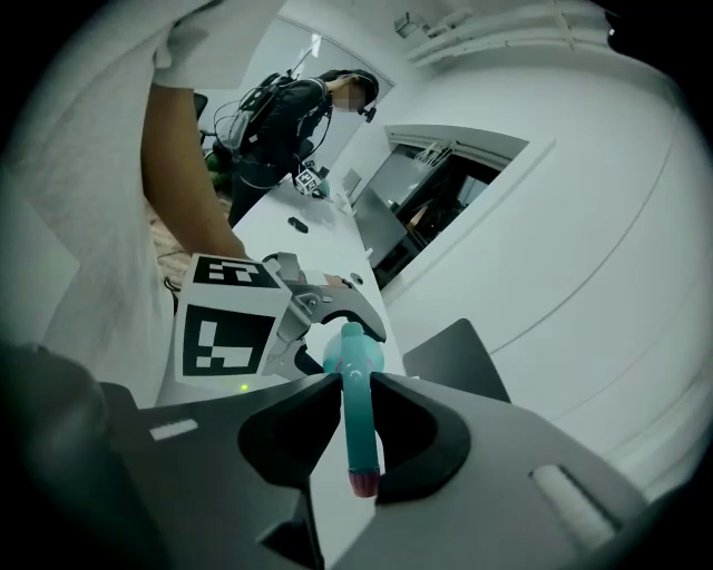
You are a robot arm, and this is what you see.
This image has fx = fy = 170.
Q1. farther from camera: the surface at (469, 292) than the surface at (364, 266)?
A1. Nope.

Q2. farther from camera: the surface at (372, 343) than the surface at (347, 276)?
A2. Nope.

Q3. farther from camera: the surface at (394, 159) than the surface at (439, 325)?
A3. Yep.

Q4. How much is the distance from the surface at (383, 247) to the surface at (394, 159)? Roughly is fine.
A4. About 1.96 m, straight-line.

